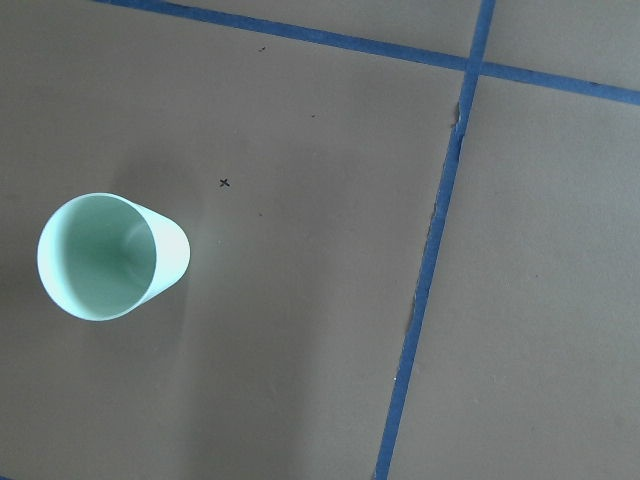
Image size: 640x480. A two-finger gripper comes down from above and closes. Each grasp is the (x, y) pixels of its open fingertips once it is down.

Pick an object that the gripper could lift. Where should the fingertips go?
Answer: [[114, 187], [124, 323]]

